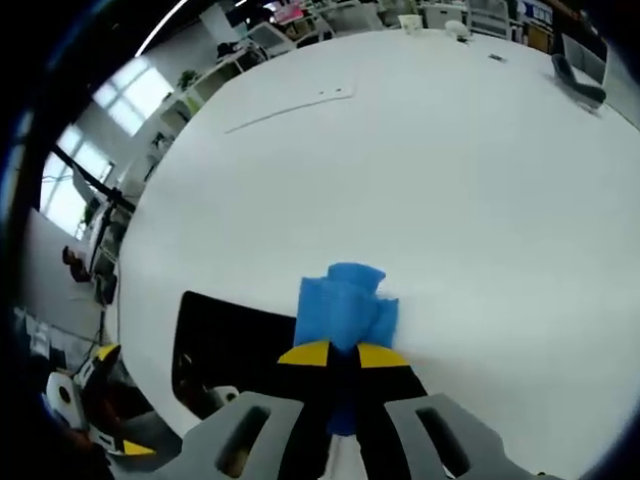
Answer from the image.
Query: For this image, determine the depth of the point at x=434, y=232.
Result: around 16.5 centimetres
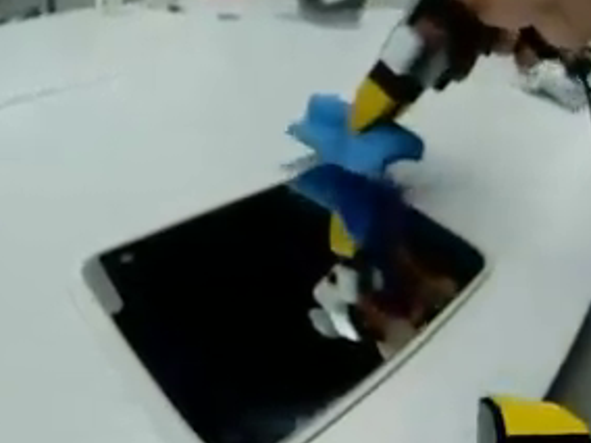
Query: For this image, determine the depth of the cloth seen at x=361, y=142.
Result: around 33.5 centimetres
